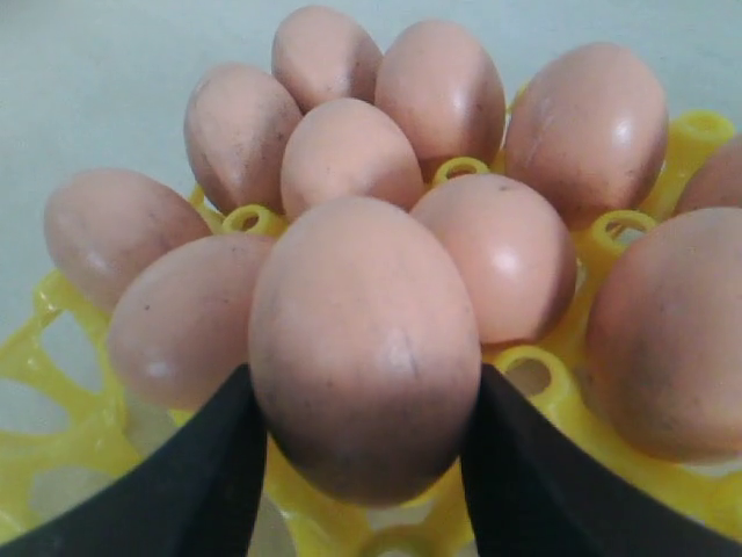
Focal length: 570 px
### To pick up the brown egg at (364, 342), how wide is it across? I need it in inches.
1.6 in

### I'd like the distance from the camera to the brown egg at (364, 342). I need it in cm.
9.0 cm

